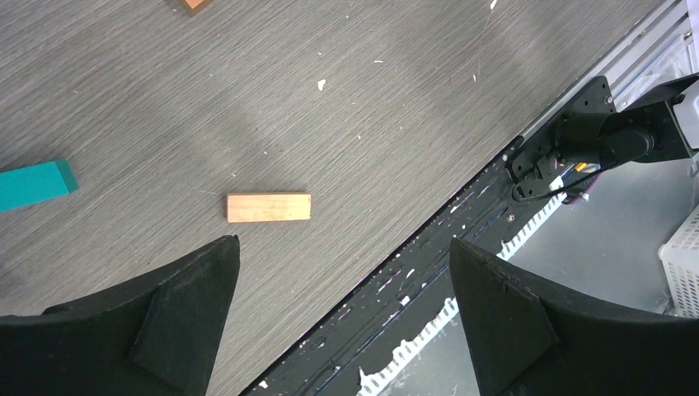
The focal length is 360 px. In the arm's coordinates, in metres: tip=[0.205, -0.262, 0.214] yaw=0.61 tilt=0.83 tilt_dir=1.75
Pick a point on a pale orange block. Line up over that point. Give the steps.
Pale orange block: pixel (273, 206)
Going straight down, the gripper lands at: (260, 193)
Error right in the image ≈ 0.011 m
Error up in the image ≈ -0.012 m
Image right, in the arm's axes = (cos(yaw), sin(yaw)) = (cos(0.61), sin(0.61)) = (0.820, 0.573)
Image up, in the arm's axes = (-sin(yaw), cos(yaw)) = (-0.573, 0.820)
Move = error right · image right + error up · image up = 0.011 · (0.820, 0.573) + (-0.012) · (-0.573, 0.820) = (0.016, -0.004) m
Target = tip + move = (0.205, -0.262) + (0.016, -0.004) = (0.221, -0.266) m
Length of the move = √(0.016² + (-0.004)²) = 0.016 m
Lined up already (within 0.02 m)? 0.016 < 0.02, so yes
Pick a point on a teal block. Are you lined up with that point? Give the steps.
Teal block: pixel (37, 183)
Going straight down, the gripper lands at: (260, 193)
Error right in the image ≈ -0.154 m
Error up in the image ≈ 0.016 m
Image right, in the arm's axes = (cos(yaw), sin(yaw)) = (cos(0.61), sin(0.61)) = (0.820, 0.573)
Image up, in the arm's axes = (-sin(yaw), cos(yaw)) = (-0.573, 0.820)
Move = error right · image right + error up · image up = -0.154 · (0.820, 0.573) + 0.016 · (-0.573, 0.820) = (-0.135, -0.075) m
Target = tip + move = (0.205, -0.262) + (-0.135, -0.075) = (0.070, -0.337) m
Length of the move = √((-0.135)² + (-0.075)²) = 0.154 m
Lined up (within 0.02 m)? 0.154 ≥ 0.02, so no
